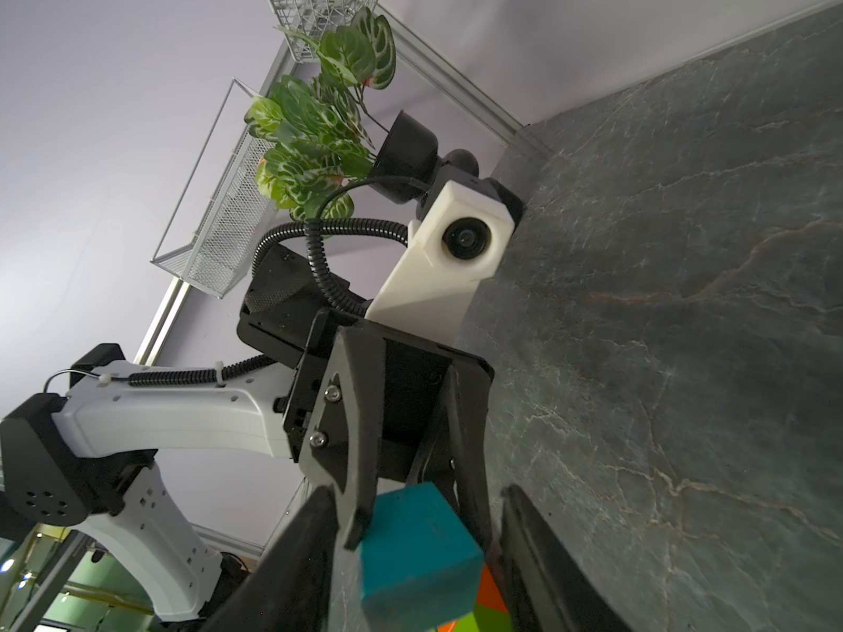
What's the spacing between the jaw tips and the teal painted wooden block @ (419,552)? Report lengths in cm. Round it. 1 cm
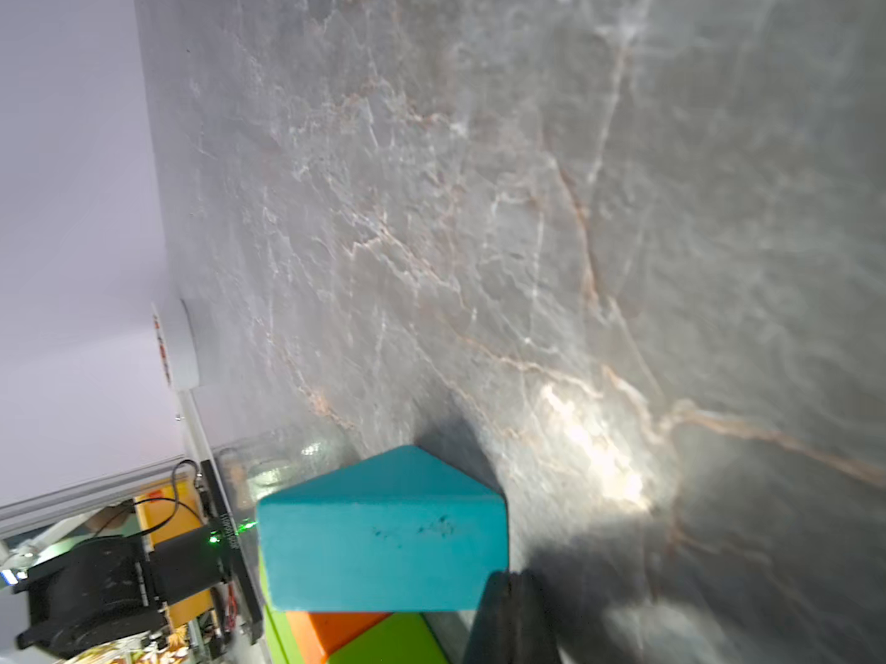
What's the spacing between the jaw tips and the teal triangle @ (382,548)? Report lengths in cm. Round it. 3 cm
